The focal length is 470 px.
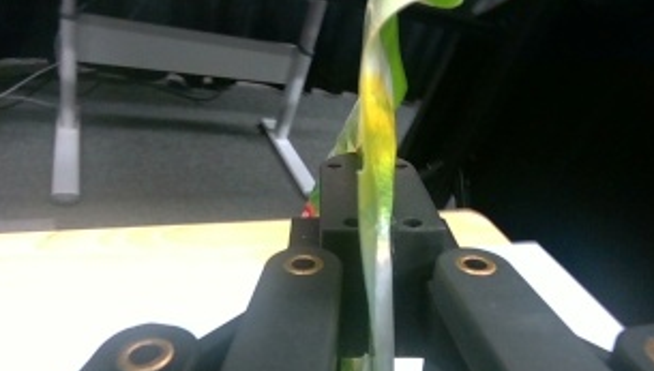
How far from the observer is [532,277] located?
474 millimetres

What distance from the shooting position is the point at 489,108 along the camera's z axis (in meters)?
1.34

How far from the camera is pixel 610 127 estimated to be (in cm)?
114.9

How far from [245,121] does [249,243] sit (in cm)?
167.3

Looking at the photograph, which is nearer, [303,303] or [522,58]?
[303,303]

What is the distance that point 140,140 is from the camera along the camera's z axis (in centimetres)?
165.1

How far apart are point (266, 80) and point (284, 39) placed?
348 millimetres

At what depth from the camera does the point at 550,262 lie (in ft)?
1.67

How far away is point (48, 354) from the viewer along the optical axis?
0.26m

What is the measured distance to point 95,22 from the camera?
1431mm

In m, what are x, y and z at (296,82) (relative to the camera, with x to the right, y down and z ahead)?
(-0.113, -0.387, 1.781)

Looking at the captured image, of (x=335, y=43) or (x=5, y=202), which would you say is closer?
(x=5, y=202)

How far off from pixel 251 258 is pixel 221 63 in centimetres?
144.5

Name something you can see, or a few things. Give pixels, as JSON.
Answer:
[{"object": "pouch", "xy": [372, 129]}]

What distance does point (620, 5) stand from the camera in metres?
1.12

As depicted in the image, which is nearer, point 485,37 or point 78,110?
point 485,37

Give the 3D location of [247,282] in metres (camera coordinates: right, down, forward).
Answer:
(-0.062, 0.076, 0.364)

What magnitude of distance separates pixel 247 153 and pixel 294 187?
0.25 meters
